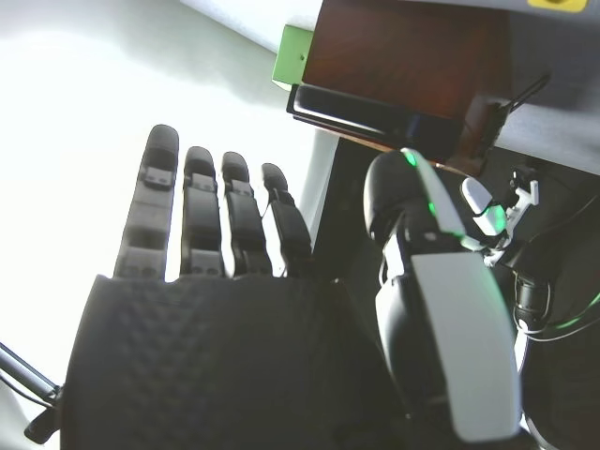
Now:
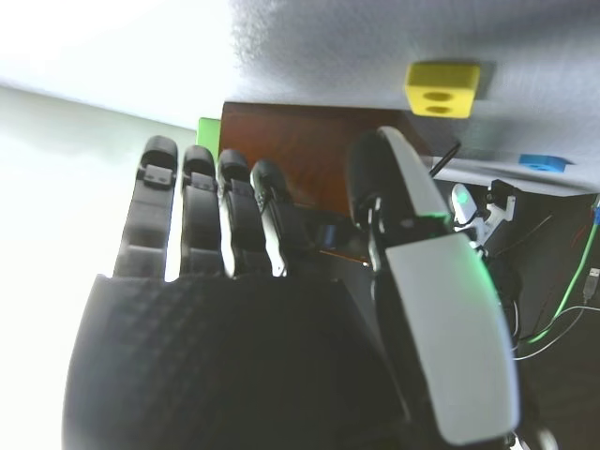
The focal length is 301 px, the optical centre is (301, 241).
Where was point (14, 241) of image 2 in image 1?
[98, 125]
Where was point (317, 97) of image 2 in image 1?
out of view
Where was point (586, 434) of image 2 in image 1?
[592, 426]
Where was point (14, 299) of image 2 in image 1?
[90, 181]
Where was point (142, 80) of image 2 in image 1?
out of view
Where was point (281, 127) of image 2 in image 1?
[382, 24]
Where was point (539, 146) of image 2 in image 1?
out of view
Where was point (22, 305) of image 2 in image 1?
[97, 188]
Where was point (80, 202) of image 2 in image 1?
[158, 100]
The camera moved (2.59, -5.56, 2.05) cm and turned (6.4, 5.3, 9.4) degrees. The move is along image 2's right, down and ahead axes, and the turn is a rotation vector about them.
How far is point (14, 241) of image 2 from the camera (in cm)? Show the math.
In image 1: (98, 125)
Lens distortion: too large to triangulate
Depth by eye ≈ 30.8 cm
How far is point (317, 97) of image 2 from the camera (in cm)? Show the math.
In image 1: out of view, so can't triangulate
Depth by eye ≈ 16.2 cm
